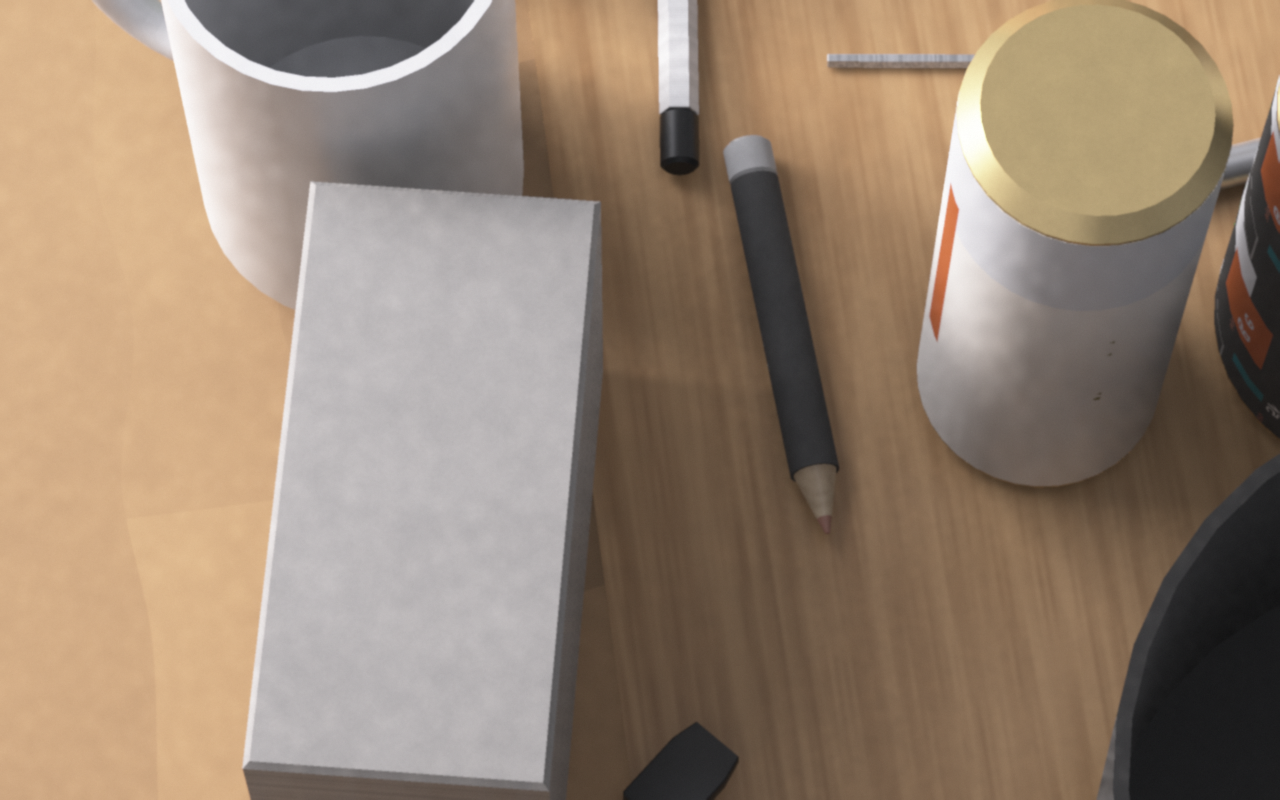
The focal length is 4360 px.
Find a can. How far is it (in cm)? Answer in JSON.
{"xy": [1069, 237], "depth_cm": 82.6}
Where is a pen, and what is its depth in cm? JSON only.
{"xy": [783, 322], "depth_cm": 95.0}
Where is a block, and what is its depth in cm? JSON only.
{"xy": [430, 500], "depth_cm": 85.0}
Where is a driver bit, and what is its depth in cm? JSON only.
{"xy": [899, 60], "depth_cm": 98.3}
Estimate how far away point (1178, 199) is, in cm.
82.6
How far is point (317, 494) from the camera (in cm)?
85.1
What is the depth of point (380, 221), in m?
0.873
